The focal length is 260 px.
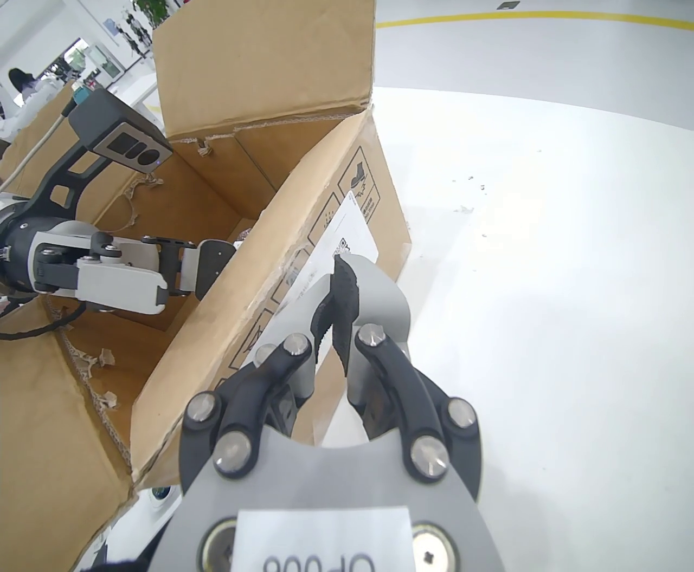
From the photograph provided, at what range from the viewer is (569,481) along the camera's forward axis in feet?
0.507

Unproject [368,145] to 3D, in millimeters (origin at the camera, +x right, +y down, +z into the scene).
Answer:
(24, -90, 172)

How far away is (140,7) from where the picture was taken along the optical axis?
4.218 meters

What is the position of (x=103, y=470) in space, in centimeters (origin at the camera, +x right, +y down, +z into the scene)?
(-11.0, 9.2, 11.8)

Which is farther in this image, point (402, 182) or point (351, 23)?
point (402, 182)

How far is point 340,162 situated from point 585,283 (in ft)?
0.731

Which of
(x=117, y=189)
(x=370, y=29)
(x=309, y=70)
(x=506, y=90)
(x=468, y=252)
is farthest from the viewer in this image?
(x=506, y=90)

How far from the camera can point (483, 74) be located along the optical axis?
126.5cm

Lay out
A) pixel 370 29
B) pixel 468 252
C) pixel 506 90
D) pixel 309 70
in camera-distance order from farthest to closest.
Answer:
pixel 506 90, pixel 468 252, pixel 309 70, pixel 370 29

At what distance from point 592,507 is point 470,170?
1.035 ft

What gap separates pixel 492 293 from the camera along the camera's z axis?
229 mm

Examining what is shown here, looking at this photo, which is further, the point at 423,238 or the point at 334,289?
the point at 423,238

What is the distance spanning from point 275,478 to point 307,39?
0.244 metres

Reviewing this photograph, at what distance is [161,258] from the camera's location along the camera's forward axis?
0.222 meters

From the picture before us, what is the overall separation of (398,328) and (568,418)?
184 mm

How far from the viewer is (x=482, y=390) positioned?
7.90 inches

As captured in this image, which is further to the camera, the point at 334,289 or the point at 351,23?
the point at 351,23

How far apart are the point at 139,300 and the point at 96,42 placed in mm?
7851

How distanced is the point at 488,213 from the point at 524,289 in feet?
0.300

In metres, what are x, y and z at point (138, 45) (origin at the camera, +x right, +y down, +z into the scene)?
(-3.865, -4.722, 4.780)

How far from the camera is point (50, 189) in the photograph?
184 millimetres

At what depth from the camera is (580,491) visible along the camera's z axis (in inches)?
5.88

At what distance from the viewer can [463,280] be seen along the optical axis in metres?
0.246
